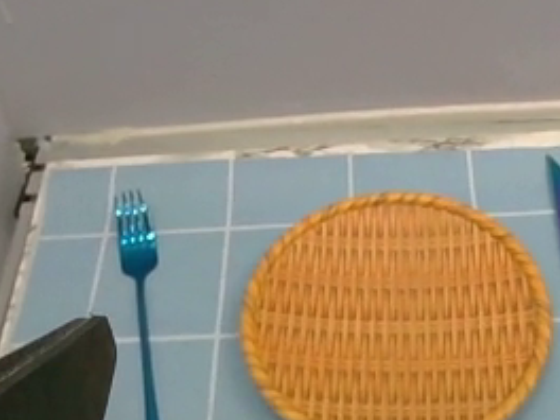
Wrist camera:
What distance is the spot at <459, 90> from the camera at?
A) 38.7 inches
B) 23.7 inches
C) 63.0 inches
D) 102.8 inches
B
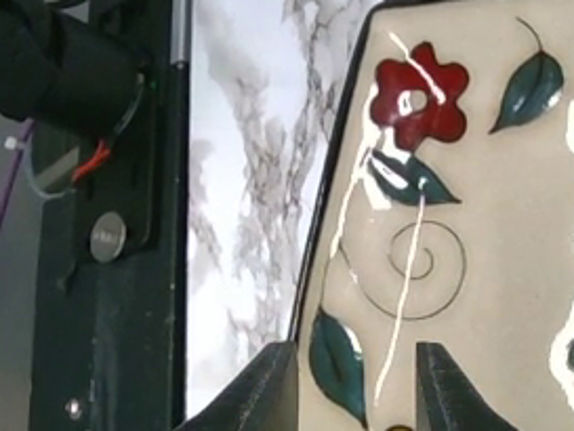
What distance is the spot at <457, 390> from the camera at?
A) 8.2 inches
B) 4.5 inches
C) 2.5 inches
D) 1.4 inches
B
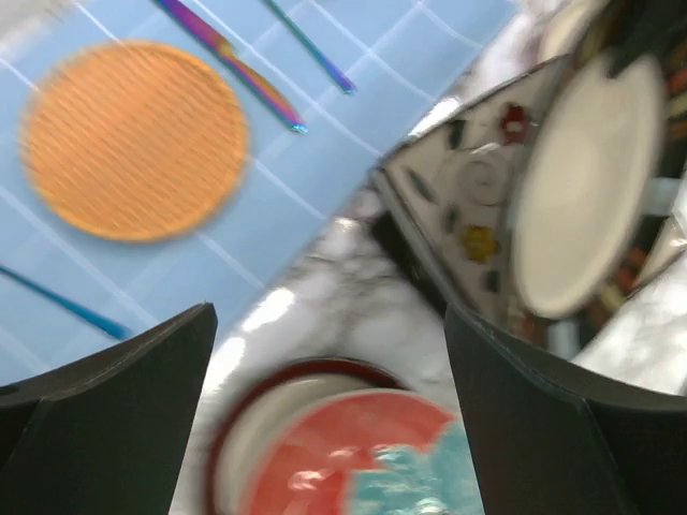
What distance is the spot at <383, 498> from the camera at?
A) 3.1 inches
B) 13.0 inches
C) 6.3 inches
B
